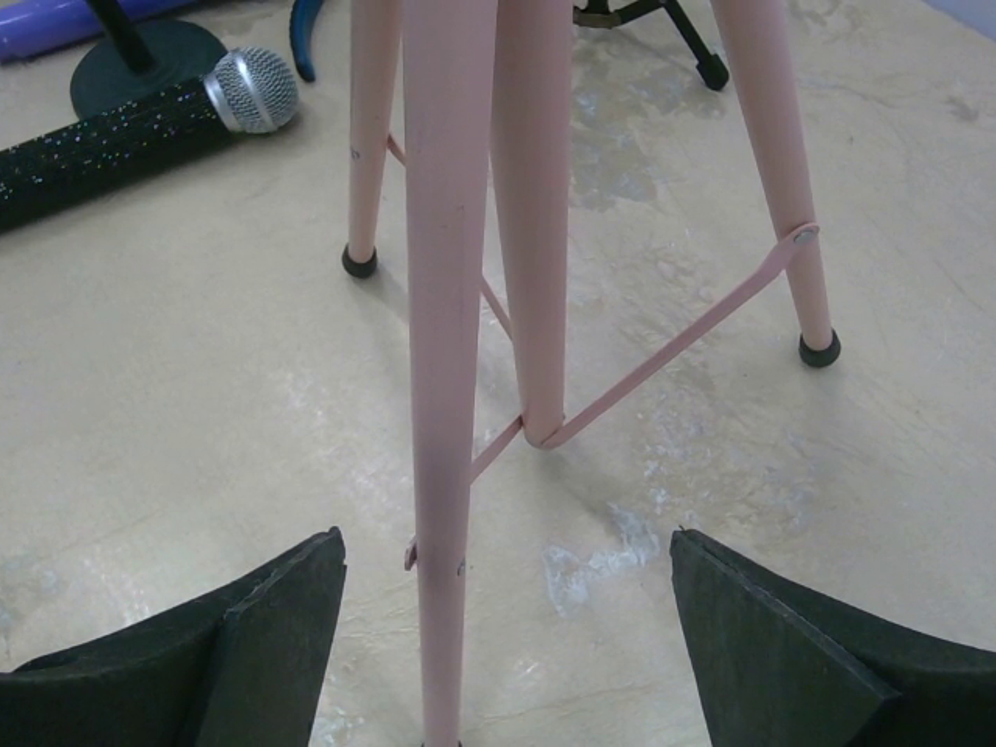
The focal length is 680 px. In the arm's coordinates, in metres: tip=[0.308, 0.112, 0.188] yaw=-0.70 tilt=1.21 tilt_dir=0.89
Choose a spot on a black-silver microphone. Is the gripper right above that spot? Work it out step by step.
Black-silver microphone: at (133, 140)
Spot straight below the gripper: (531, 642)
Offset right in the picture ≈ -0.235 m
Offset up in the picture ≈ 0.285 m
Picture right, in the arm's axes = (cos(yaw), sin(yaw)) = (cos(-0.70), sin(-0.70)) = (0.765, -0.644)
Picture up, in the arm's axes = (-sin(yaw), cos(yaw)) = (0.644, 0.765)
Move = offset right · picture right + offset up · picture up = -0.235 · (0.765, -0.644) + 0.285 · (0.644, 0.765) = (0.004, 0.369) m
Target = tip + move = (0.308, 0.112) + (0.004, 0.369) = (0.312, 0.481) m
Length of the move = √(0.004² + 0.369²) = 0.369 m
Lined up (within 0.02 m)? 0.369 ≥ 0.02, so no
